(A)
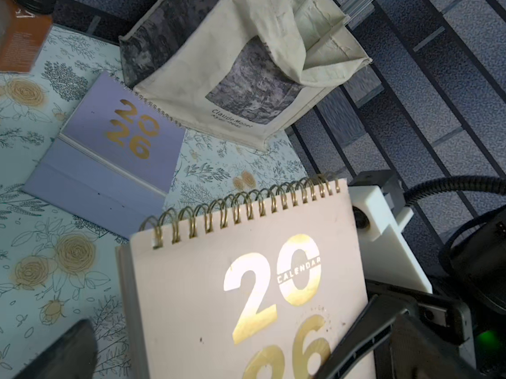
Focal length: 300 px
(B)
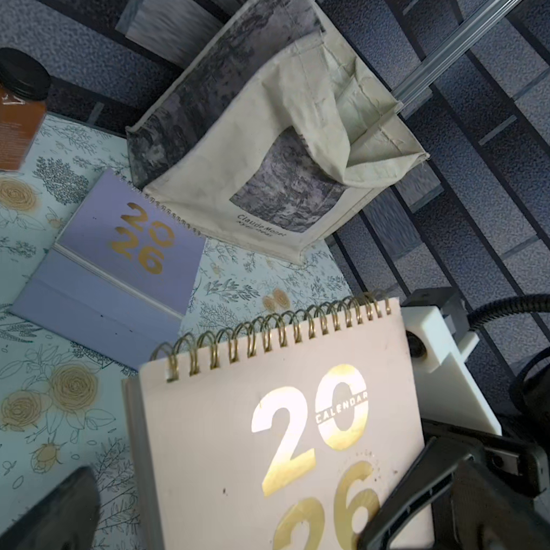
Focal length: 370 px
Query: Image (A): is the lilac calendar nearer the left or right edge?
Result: left
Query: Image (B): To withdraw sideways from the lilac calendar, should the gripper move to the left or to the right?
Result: right
